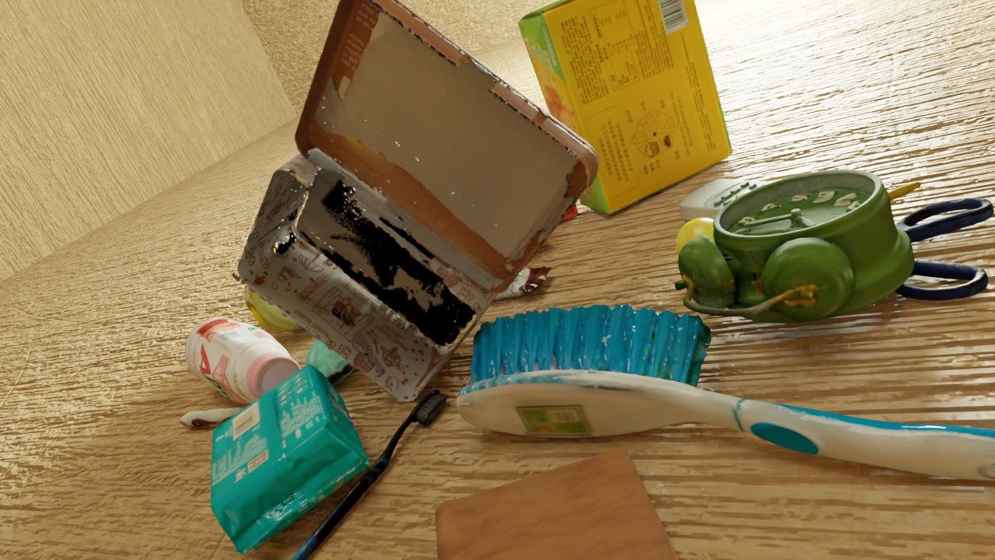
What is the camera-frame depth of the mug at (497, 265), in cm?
71.6
